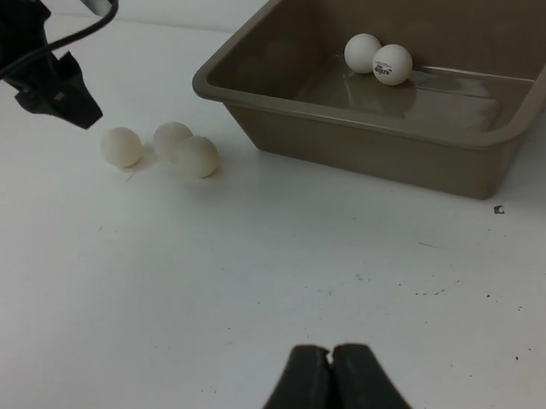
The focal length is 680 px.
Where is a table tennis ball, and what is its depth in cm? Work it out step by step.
Position in the image: (364, 45)
Opposite edges: (354, 71), (368, 34)
Apparent size = √((368 - 354)² + (71 - 34)²) = 40 px
Real size ≈ 3.9 cm
Distance = focal length · real size / apparent size = 680 · 3.9 / 40 = 66.3 cm
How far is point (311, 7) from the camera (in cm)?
72.5
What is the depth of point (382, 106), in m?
0.680
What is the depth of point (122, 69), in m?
0.841
